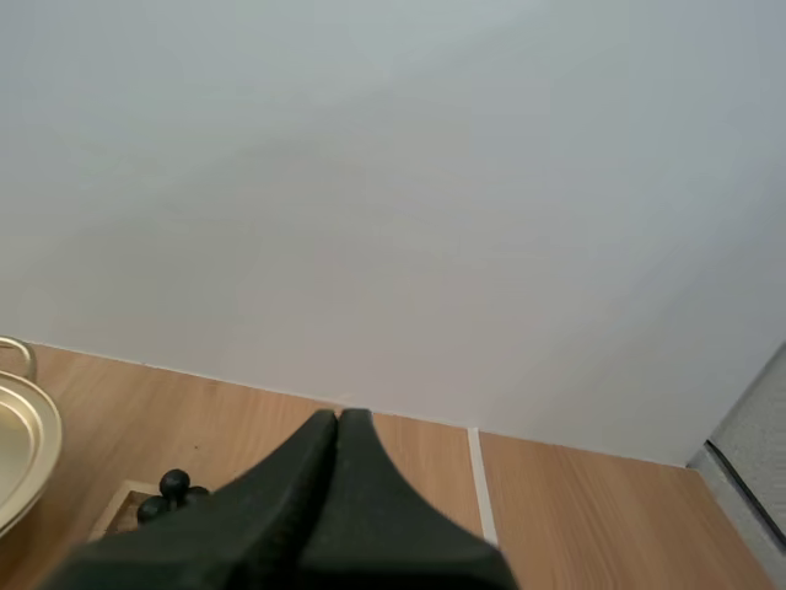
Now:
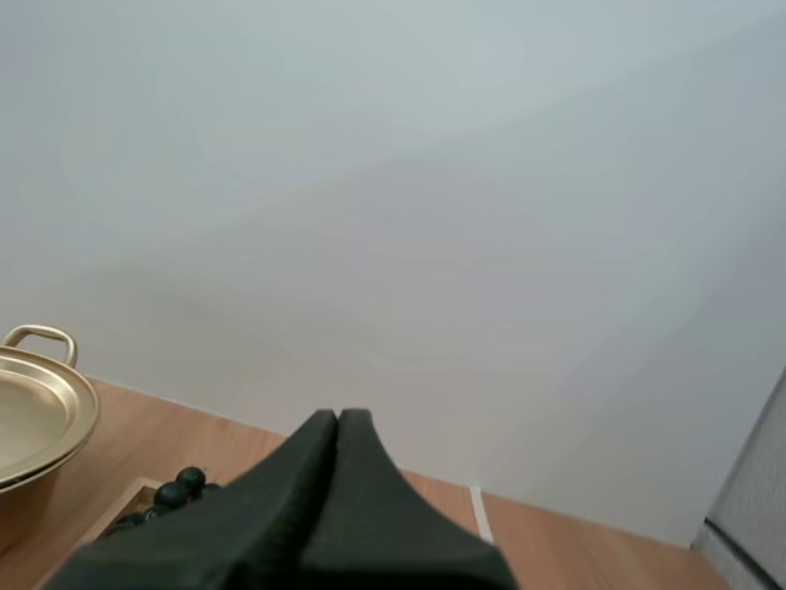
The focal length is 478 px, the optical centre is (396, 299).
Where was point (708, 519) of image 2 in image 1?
[709, 441]
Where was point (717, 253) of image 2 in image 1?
[753, 181]
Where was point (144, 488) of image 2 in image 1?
[131, 493]
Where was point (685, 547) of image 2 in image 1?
[681, 466]
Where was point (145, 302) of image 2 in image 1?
[106, 277]
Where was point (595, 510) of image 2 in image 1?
[593, 440]
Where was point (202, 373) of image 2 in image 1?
[182, 340]
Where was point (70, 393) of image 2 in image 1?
[32, 414]
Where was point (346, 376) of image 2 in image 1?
[331, 335]
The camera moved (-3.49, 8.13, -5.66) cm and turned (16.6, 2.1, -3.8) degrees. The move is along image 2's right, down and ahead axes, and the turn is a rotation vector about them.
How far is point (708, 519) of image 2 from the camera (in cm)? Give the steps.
Same point in image 1: (709, 441)
Lens distortion: small
Without the rotation = (709, 441) rotated by (-16.6, -2.1, 3.8) degrees = (713, 629)
Disparity in y = 629 - 519 = 110 px
Pixels from centre = 629 - 299 = 330 px
Depth = (focal length × move down - pixels from centre × move ahead) / disparity = (478 × 8.13 - 330 × (-5.66)) / 110 = (3886.14 - (-1867.8)) / 110 = 5753.94 / 110 = 52.3 cm
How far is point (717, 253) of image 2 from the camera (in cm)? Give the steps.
Same point in image 1: (753, 181)
Lens distortion: small
Without the rotation = (753, 181) rotated by (-16.6, -2.1, 3.8) degrees = (722, 345)
Disparity in y = 345 - 253 = 92 px
Pixels from centre = 345 - 299 = 46 px
Depth = (focal length × move down - pixels from centre × move ahead) / disparity = (478 × 8.13 - 46 × (-5.66)) / 92 = (3886.14 - (-260.36)) / 92 = 4146.5 / 92 = 45.1 cm
